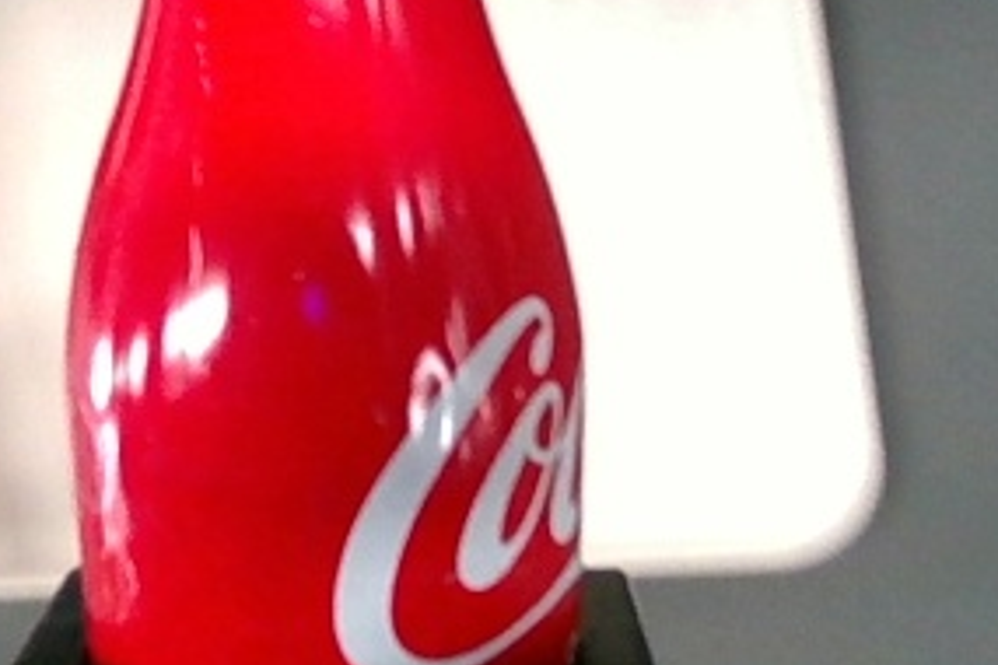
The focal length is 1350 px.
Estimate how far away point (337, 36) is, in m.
0.11
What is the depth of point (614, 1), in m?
0.38
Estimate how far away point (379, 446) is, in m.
0.11
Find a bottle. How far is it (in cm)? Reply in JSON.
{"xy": [323, 313], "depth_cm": 11.1}
